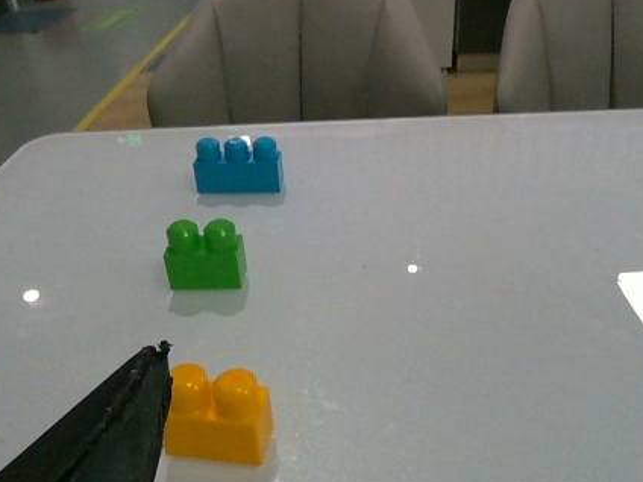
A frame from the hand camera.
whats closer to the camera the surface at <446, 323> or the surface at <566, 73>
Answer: the surface at <446, 323>
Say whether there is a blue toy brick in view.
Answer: Yes, there is.
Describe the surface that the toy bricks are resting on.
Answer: They are on a smooth, shiny, pale tabletop.
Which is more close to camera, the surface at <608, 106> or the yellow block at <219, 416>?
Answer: the yellow block at <219, 416>
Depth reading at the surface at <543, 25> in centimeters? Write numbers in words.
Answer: ninety-nine centimetres
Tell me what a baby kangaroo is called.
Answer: A baby kangaroo is called a joey.
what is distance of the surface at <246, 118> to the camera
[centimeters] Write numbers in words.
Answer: one hundred eight centimetres
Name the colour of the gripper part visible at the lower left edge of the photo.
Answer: Black
